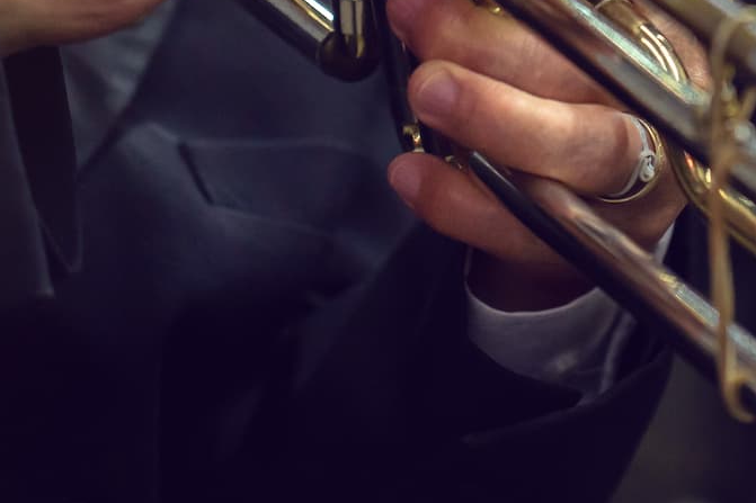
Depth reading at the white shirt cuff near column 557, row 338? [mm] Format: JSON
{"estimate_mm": 609}
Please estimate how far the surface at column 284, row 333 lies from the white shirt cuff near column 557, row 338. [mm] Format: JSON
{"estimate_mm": 110}
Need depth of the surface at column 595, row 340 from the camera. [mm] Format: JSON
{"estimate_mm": 613}
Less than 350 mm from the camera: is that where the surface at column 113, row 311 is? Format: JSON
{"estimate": false}
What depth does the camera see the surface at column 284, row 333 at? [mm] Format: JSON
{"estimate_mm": 664}
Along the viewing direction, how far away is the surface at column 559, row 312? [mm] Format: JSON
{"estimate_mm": 603}
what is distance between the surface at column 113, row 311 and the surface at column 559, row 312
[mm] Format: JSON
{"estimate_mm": 147}
